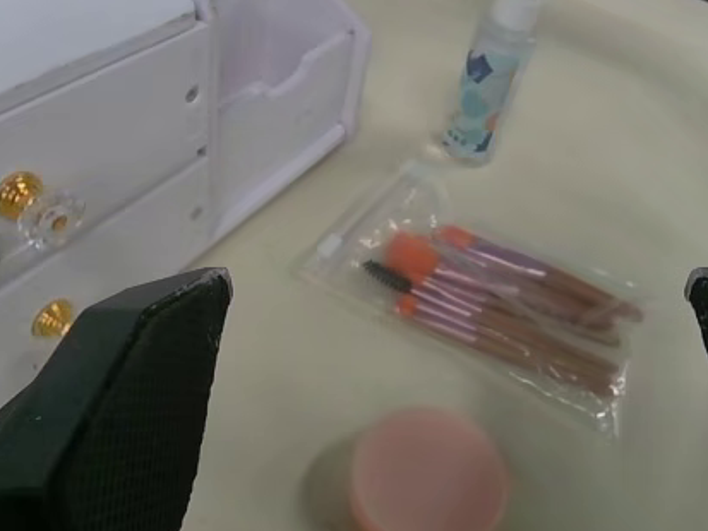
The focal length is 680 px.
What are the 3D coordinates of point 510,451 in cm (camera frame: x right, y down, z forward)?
(5.9, 7.0, 25.5)

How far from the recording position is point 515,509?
238 millimetres

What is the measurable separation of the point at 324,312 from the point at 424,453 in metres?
0.078

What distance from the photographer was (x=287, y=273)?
306mm

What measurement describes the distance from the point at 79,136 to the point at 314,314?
0.127m

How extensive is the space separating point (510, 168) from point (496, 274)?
9.4cm

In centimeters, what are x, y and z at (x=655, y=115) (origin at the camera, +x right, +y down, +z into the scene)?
(20.8, -10.3, 44.8)

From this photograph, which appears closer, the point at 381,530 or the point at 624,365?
the point at 381,530

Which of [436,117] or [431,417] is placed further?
[436,117]

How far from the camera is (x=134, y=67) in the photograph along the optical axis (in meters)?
0.204

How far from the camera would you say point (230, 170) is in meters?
0.288

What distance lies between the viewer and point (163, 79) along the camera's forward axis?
8.51 inches

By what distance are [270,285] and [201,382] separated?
0.211 m

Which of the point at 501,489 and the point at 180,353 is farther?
the point at 501,489

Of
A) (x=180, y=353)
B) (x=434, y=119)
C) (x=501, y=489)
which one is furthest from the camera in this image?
(x=434, y=119)

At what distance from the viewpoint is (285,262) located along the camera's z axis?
31.0cm

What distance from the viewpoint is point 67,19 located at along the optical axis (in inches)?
7.99

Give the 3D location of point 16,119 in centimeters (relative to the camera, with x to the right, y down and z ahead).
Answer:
(-8.7, -3.8, 17.7)

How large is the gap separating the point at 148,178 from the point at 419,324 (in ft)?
0.419

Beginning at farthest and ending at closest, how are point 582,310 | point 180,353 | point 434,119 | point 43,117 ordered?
point 434,119
point 582,310
point 43,117
point 180,353

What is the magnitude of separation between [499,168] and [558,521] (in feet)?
0.675

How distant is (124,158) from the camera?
0.218 m

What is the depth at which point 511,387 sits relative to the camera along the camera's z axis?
276mm
